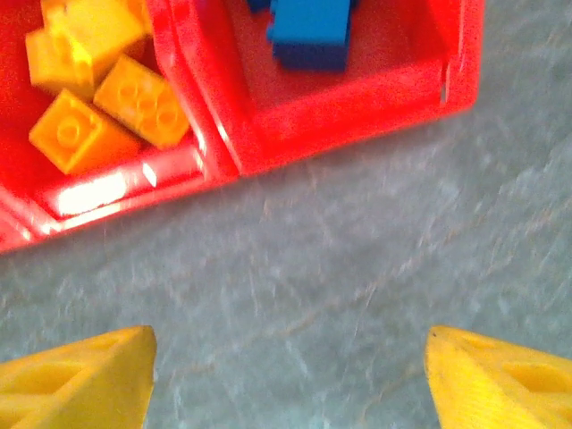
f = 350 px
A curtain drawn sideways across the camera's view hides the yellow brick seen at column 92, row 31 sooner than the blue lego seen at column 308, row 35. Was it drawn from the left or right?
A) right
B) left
B

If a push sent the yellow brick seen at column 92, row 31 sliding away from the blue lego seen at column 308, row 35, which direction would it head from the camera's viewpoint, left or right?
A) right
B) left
B

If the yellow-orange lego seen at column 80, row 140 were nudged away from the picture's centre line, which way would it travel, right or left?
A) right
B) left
B

